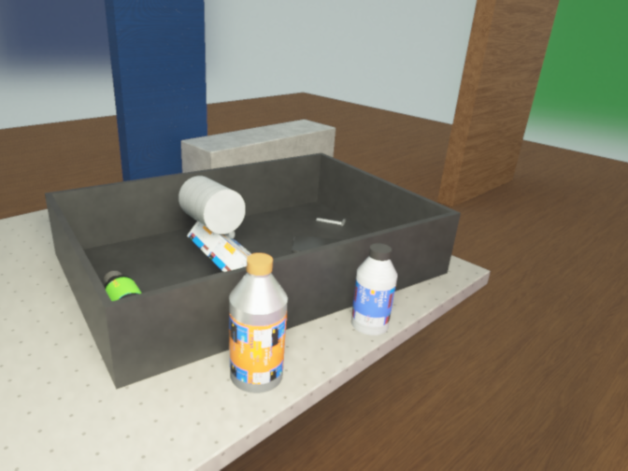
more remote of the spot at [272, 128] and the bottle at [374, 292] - The spot at [272, 128]
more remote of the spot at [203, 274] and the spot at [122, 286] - The spot at [203, 274]
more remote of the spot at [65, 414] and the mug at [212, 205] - The mug at [212, 205]
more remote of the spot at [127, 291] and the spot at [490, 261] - The spot at [490, 261]
